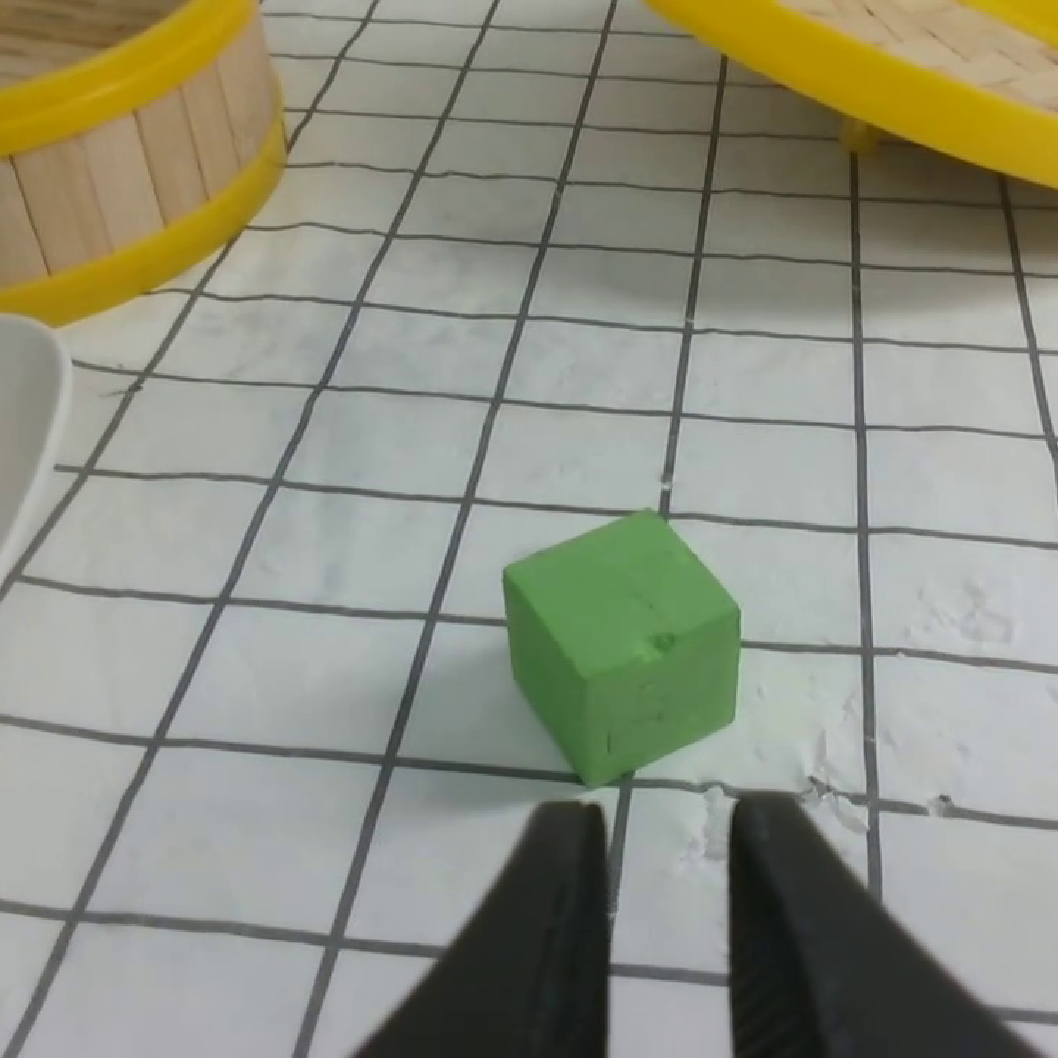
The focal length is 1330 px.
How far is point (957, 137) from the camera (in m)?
0.353
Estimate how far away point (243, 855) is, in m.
0.260
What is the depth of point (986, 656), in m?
0.298
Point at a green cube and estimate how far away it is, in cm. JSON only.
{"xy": [625, 642], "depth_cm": 25.1}
